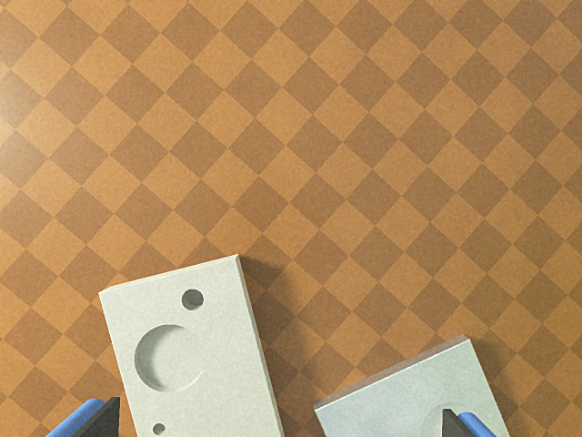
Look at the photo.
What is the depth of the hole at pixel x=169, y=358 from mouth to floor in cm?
~0.5 centimetres
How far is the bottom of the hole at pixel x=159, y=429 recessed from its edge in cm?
~0.4 centimetres
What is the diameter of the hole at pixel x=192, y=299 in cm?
~1.0 centimetres
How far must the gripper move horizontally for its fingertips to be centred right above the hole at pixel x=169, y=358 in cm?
~5.2 centimetres
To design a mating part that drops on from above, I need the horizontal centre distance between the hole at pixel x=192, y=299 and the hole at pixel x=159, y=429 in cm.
~6.4 centimetres
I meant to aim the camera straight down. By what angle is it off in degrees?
~4 deg
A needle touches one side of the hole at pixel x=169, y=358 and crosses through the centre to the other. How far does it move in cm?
~3.3 centimetres
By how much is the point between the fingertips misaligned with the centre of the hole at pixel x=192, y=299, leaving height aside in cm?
~4.2 centimetres
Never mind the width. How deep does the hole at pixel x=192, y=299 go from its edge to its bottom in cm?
~1.0 centimetres
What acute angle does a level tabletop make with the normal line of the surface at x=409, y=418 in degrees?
~90 deg
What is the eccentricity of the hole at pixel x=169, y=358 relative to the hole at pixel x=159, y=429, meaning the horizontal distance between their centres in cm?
~3.5 centimetres
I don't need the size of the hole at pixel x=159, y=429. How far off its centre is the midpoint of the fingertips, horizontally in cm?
~7.3 centimetres
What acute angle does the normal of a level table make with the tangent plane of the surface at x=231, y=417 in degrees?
~90 deg
